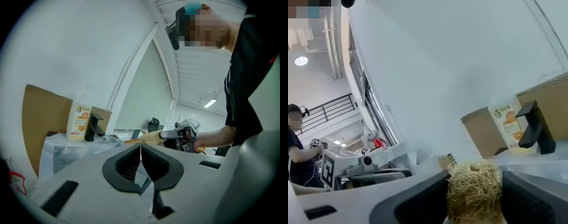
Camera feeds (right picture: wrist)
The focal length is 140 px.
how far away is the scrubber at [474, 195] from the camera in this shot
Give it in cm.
8.7 cm
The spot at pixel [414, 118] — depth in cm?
139.9 cm
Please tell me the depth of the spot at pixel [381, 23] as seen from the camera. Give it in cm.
130.6 cm
